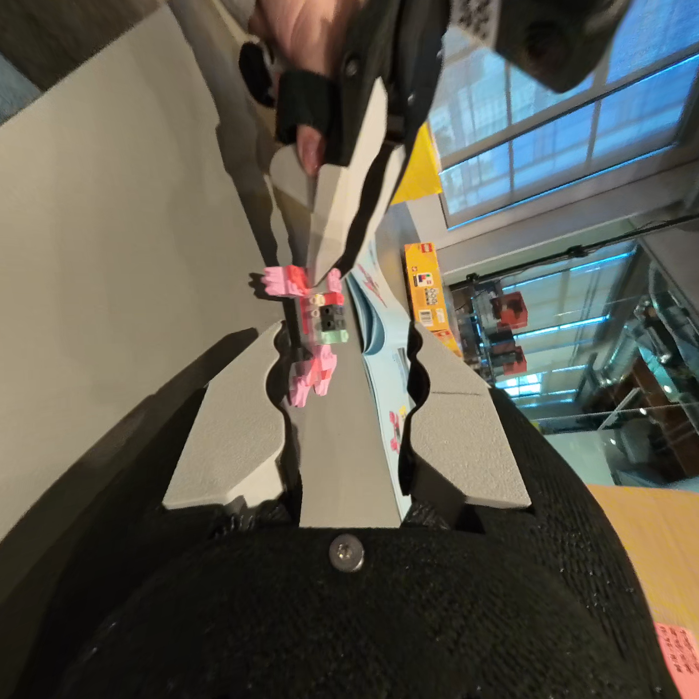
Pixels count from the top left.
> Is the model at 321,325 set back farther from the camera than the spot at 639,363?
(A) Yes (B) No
B
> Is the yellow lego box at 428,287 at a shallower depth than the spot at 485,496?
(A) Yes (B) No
B
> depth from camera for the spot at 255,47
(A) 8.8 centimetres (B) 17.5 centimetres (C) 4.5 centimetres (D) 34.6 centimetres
B
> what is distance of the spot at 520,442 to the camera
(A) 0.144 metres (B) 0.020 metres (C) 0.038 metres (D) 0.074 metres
D
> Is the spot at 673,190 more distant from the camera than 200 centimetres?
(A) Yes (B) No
A
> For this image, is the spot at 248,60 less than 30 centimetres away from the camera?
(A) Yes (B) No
A
